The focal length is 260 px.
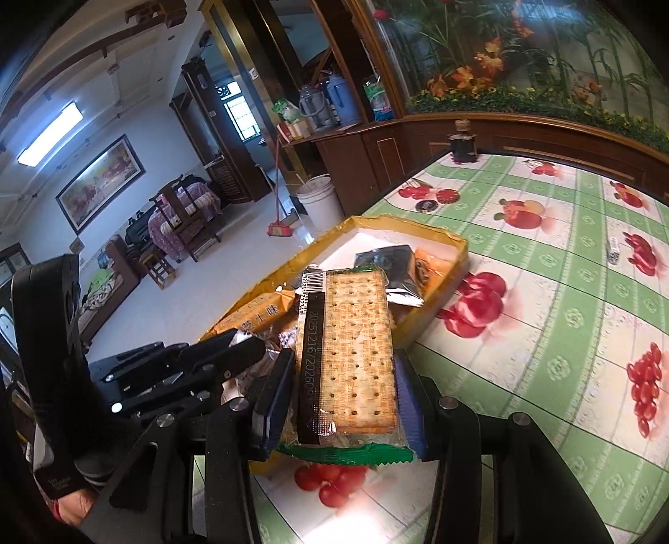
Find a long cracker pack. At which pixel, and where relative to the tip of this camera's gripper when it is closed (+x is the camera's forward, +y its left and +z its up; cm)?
[347, 351], offset (-1.7, -0.1, 0.8)

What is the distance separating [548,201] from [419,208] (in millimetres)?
219

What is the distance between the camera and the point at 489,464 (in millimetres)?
125

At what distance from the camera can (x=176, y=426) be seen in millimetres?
61

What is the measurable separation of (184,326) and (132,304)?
1967 mm

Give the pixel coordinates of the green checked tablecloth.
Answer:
[564,318]

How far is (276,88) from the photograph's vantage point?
5.027 feet

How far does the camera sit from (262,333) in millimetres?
248

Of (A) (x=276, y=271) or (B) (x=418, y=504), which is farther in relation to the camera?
(A) (x=276, y=271)

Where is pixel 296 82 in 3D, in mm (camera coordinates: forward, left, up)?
(1582, 369, 1679)

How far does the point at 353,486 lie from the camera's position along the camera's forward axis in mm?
151

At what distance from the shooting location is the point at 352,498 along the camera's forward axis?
0.14 m

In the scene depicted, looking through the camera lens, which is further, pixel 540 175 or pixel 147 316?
pixel 147 316

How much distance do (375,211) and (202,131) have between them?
4817mm

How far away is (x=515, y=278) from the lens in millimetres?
227

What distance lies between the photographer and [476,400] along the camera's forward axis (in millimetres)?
165

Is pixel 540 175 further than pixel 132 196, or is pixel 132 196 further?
pixel 132 196

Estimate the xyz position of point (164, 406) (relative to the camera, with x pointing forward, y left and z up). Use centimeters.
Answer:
(9.4, 8.6, -5.8)

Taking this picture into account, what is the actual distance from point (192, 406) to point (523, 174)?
0.56 m
